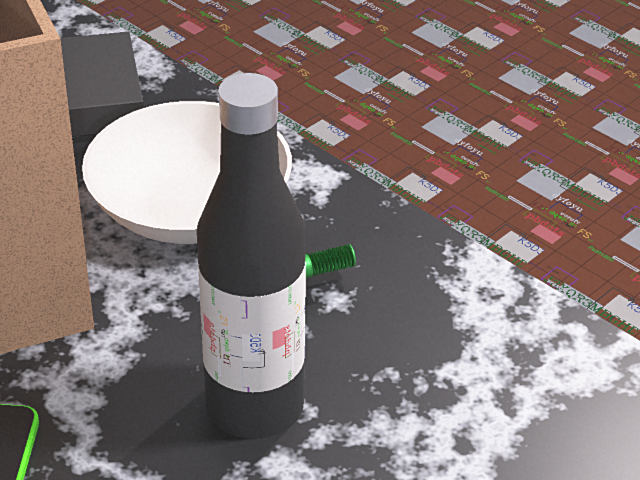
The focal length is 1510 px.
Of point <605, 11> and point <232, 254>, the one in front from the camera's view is point <232, 254>.
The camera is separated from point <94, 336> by 95.9 centimeters.
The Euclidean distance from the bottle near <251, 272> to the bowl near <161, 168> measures 28.9 centimeters.
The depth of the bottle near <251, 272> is 80.9 centimeters.
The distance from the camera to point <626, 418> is 91.2 centimeters.
